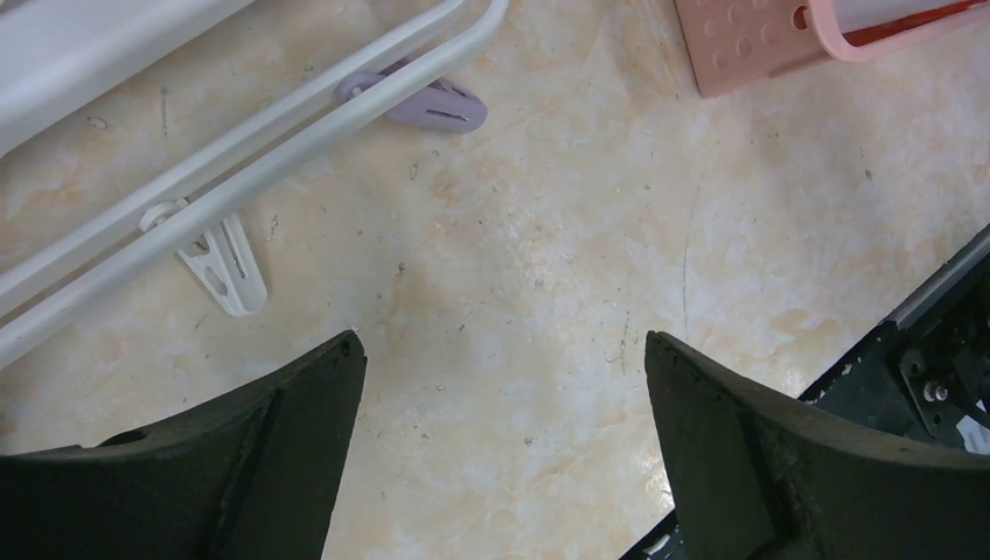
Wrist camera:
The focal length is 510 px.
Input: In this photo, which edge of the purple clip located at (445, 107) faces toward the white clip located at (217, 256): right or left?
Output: left
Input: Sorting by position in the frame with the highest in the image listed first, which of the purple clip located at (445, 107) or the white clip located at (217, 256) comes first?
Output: the purple clip
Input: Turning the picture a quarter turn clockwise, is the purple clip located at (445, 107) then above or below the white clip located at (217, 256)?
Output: below
